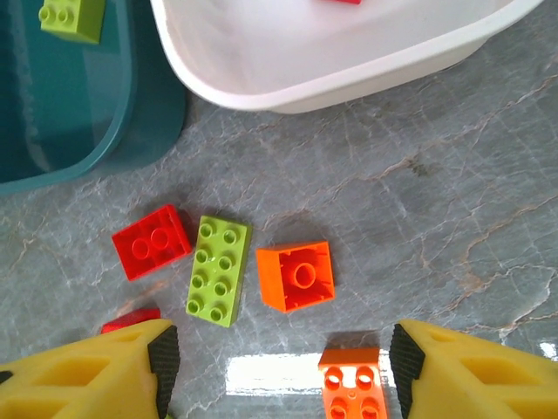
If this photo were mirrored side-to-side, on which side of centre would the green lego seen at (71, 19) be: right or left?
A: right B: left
A
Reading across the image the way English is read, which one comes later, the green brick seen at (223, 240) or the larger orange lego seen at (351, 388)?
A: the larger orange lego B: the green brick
A
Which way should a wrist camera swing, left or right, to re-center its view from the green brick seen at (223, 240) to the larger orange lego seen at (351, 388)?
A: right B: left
A
